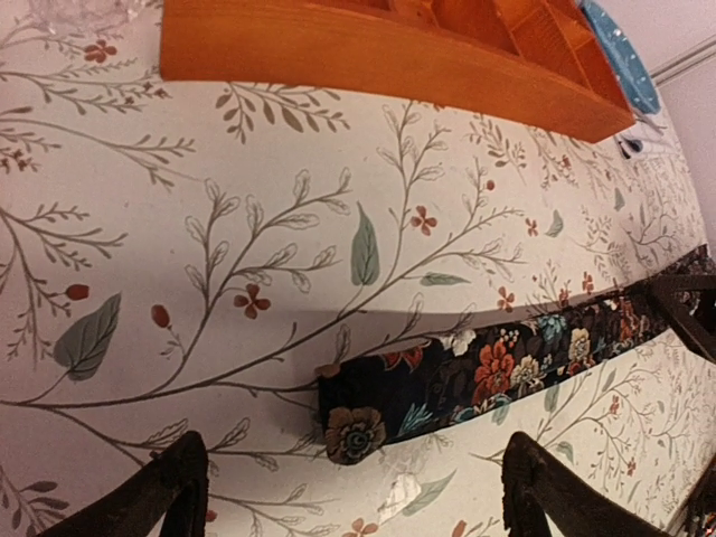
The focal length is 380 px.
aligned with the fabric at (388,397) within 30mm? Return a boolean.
True
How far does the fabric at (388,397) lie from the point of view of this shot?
121mm
